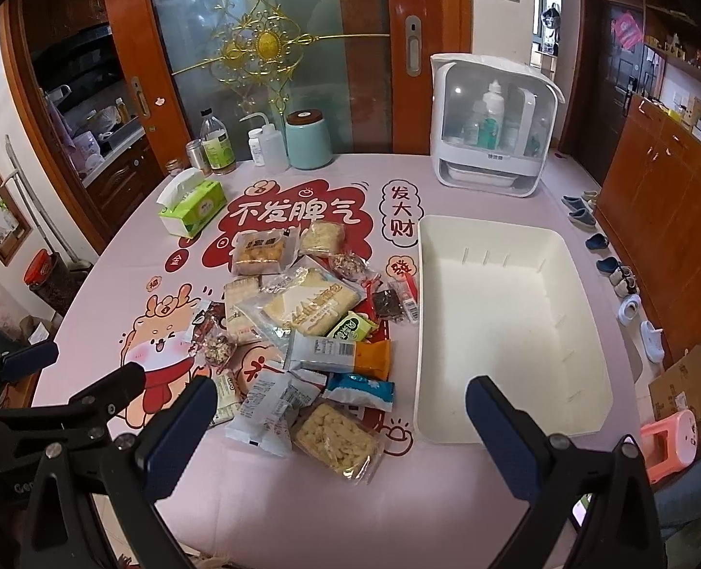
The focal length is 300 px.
Operator: Can you tell me which is farther away, the surface at <187, 328> or the surface at <128, 258>? Use a full sentence.
Robot: Out of the surface at <187, 328> and the surface at <128, 258>, the one further from the camera is the surface at <128, 258>.
Operator: Please compute the straight-line distance between the surface at <343, 288> and the surface at <487, 347>. Use a full sentence.
Robot: Taking depth into account, the surface at <343, 288> and the surface at <487, 347> are 22.2 centimetres apart.
Operator: Distance between the surface at <187, 328> and the surface at <128, 258> please
Use a full sentence.
Robot: As the crow flies, the surface at <187, 328> to the surface at <128, 258> is 31.6 centimetres.
Operator: What's the distance from my viewpoint to the surface at <421, 327>? Use a full sentence.
Robot: The z-distance from the camera to the surface at <421, 327> is 30.6 centimetres.
